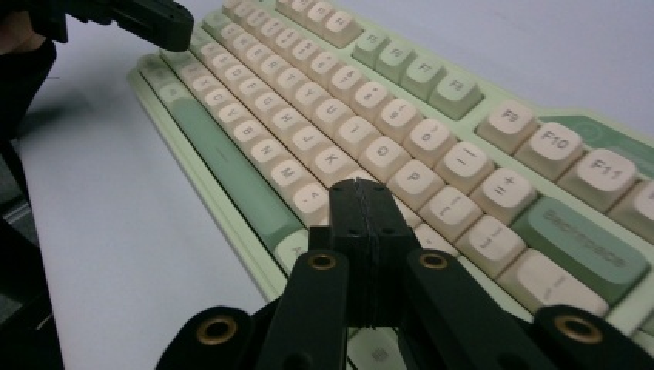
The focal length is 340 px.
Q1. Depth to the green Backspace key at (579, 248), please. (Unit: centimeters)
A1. 10.9 cm

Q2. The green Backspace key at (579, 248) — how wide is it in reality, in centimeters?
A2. 1.8 cm

